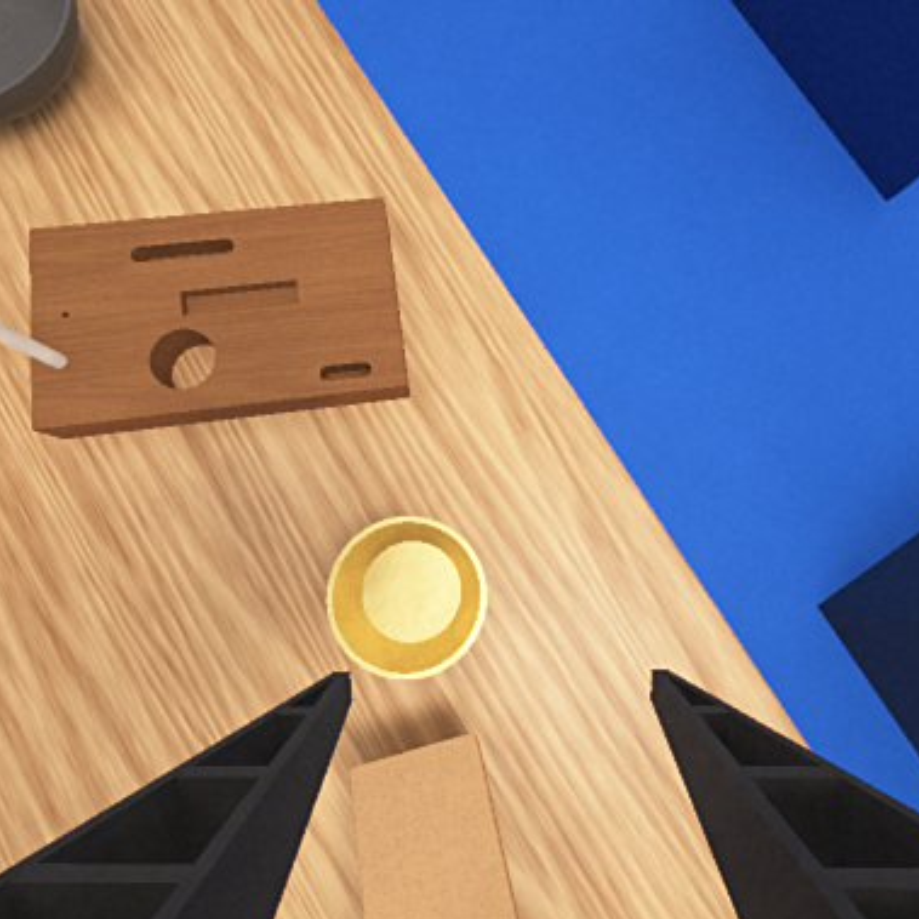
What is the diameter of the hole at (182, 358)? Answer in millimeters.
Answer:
38 millimeters
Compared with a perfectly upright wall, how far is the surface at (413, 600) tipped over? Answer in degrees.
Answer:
90°
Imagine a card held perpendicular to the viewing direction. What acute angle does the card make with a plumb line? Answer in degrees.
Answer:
80°
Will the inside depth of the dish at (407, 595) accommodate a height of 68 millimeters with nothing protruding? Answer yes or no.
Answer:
no
